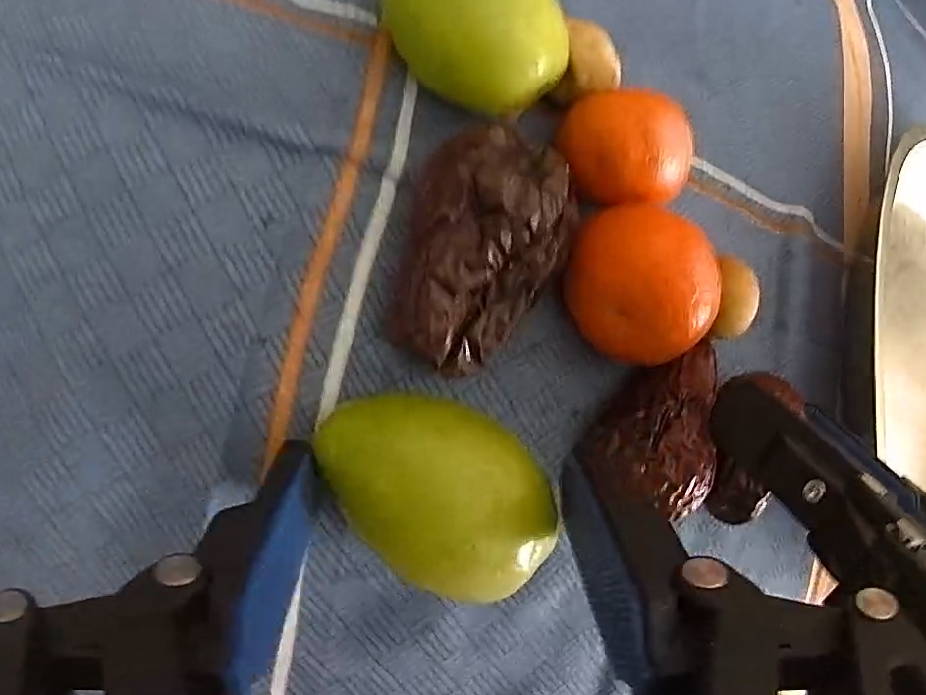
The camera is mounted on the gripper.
- the green mango at pixel <432, 481> - width (m): 0.034
- distance camera to the green mango at pixel <432, 481> (m): 0.102
